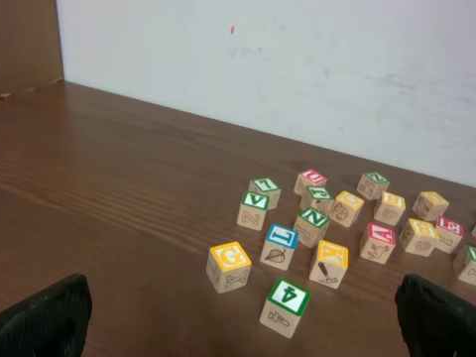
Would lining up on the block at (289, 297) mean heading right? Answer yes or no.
yes
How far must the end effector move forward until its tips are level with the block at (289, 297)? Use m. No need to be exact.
0.12 metres
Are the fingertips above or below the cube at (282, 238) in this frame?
below
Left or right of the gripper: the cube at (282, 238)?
right
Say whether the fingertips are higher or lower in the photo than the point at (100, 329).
higher
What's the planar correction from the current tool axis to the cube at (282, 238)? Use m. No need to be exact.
right 0.04 metres and down 0.12 metres
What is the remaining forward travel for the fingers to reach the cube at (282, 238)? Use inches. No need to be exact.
8 inches
